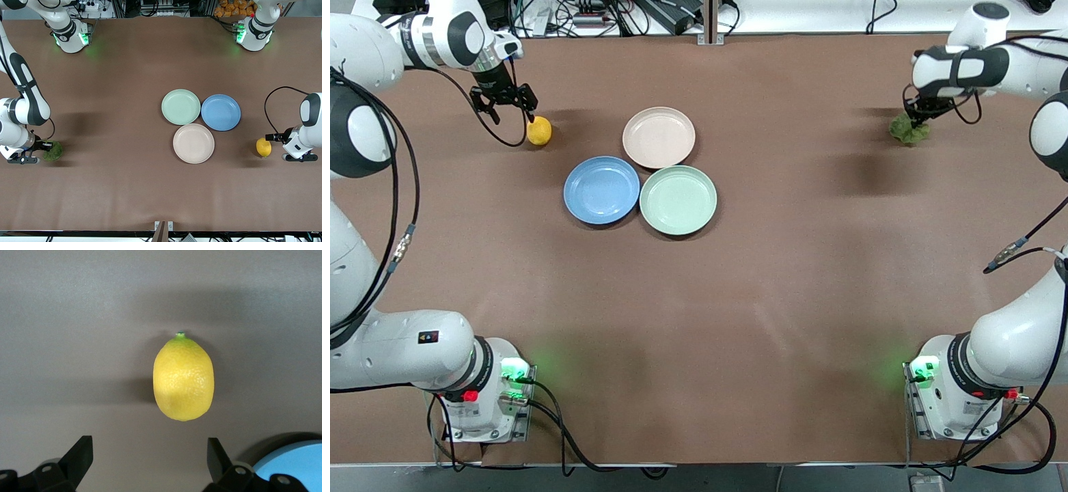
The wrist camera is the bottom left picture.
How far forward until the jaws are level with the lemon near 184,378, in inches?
The lemon near 184,378: 0.7 in.
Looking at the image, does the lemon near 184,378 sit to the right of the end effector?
Yes.
